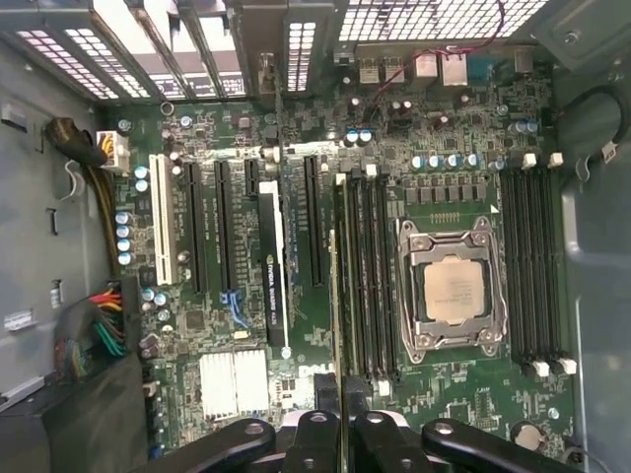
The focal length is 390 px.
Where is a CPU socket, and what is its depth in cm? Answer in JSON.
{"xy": [452, 304], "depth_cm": 27.6}
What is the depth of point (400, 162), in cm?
28.1
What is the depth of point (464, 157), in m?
0.282
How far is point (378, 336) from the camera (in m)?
0.276
